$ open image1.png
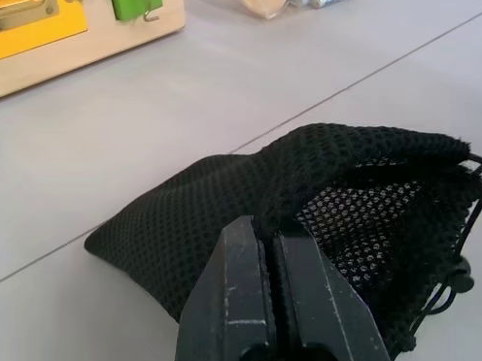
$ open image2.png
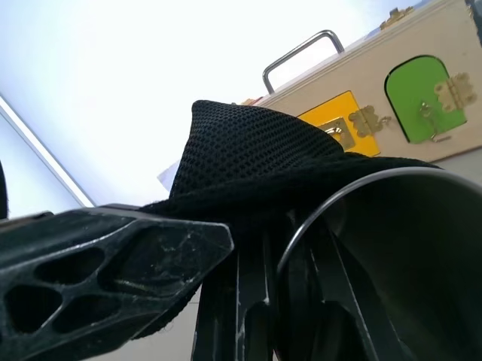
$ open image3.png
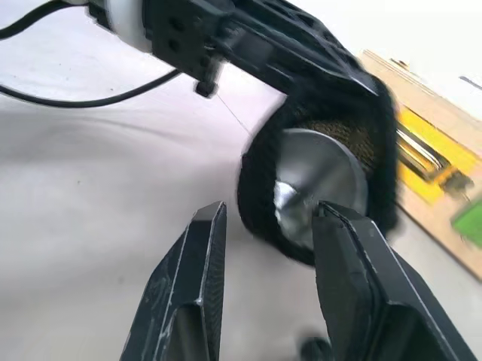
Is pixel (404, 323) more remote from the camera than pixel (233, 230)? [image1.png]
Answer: Yes
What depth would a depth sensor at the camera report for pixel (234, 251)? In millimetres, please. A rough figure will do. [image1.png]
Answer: 73
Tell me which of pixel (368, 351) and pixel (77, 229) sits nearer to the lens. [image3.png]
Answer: pixel (368, 351)
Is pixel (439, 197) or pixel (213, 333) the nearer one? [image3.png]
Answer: pixel (213, 333)
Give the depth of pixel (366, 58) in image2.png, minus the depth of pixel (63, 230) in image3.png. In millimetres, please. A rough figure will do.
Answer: 104
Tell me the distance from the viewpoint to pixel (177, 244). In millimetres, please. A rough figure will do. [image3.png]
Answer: 72
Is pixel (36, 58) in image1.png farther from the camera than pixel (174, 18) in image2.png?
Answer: No
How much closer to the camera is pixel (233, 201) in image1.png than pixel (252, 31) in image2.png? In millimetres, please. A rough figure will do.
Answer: 481
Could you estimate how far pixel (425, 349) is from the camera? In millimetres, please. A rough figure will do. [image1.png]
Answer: 157
